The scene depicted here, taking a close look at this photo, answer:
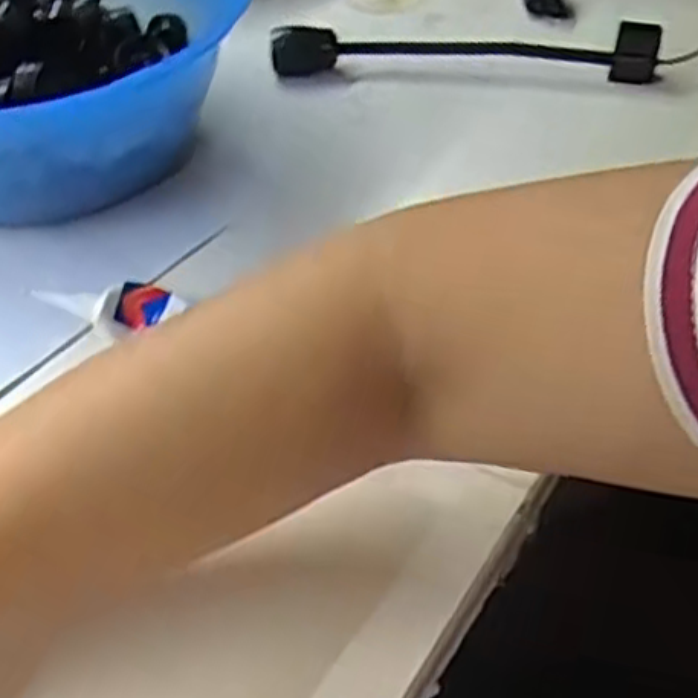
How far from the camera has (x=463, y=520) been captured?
0.365m

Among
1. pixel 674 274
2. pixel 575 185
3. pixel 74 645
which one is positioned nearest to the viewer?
pixel 674 274

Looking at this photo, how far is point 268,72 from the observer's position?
0.593 metres

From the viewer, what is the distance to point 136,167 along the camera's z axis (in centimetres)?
48.6

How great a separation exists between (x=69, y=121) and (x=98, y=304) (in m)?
0.089

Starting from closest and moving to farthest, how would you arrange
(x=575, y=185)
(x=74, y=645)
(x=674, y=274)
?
(x=674, y=274) → (x=575, y=185) → (x=74, y=645)

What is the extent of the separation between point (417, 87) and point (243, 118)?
0.364ft

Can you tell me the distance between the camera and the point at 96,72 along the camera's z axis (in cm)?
53.2

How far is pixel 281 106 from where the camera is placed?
0.605 metres

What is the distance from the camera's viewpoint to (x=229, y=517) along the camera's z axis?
298 millimetres

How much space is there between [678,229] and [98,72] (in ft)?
1.268

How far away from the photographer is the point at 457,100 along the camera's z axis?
23.03 inches

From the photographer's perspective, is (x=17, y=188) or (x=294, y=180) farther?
(x=294, y=180)

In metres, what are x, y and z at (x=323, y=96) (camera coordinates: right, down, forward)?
(-0.017, -0.156, 0.598)

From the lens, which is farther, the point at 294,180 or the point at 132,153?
the point at 294,180

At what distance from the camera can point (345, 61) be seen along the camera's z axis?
59.7 cm

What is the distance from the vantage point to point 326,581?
0.343 metres

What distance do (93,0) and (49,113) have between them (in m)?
0.141

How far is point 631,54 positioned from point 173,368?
0.406 meters

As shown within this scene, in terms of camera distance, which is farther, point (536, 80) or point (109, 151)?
point (536, 80)

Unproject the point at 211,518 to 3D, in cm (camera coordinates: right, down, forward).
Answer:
(-4.4, 5.4, 29.8)

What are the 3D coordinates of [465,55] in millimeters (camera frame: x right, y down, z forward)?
(67, -174, 582)

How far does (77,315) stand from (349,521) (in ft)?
0.540
